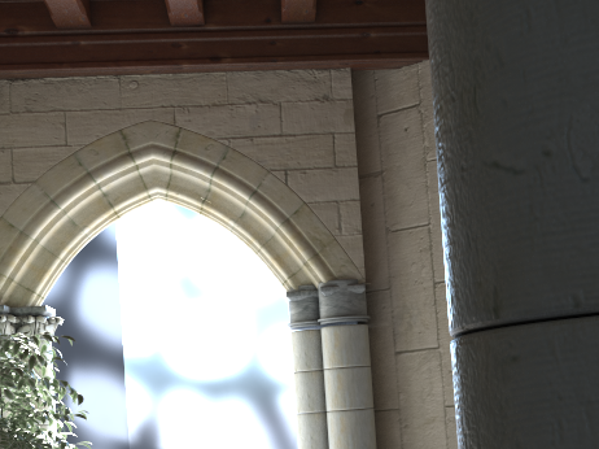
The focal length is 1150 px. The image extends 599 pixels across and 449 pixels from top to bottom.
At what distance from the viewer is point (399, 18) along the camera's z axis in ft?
21.1

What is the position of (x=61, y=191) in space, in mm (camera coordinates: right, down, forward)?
(-1256, -163, 6375)

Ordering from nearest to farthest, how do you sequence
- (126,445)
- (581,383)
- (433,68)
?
(581,383), (433,68), (126,445)

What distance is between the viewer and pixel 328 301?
6.29 meters

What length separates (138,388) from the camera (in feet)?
26.4

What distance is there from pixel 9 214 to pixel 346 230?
1780 mm

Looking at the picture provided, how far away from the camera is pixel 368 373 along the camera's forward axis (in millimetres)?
6257

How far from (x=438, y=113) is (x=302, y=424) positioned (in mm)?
5732

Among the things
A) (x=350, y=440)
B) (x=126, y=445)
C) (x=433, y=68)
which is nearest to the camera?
(x=433, y=68)

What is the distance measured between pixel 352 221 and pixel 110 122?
4.56 ft

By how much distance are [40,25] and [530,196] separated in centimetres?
599

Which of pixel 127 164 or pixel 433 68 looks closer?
pixel 433 68

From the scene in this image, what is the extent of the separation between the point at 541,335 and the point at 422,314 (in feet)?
18.7

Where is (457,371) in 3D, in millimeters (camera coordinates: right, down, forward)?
(98, 91, 709)

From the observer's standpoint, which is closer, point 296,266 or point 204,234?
point 296,266

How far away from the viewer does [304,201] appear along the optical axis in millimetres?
6382

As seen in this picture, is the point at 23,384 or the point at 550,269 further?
the point at 23,384

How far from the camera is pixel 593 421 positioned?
0.61m

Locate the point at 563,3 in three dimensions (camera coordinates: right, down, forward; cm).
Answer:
(15, -12, 64)

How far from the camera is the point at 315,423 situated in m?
6.31

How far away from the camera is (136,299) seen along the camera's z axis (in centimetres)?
814

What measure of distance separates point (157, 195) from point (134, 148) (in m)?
0.31

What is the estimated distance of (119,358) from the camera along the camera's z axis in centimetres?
807
